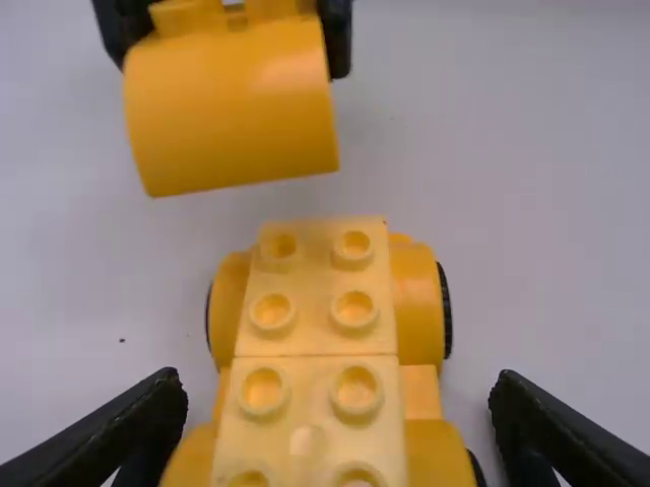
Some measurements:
What depth does the camera see the yellow block near (308, 420) at? around 6.7 cm
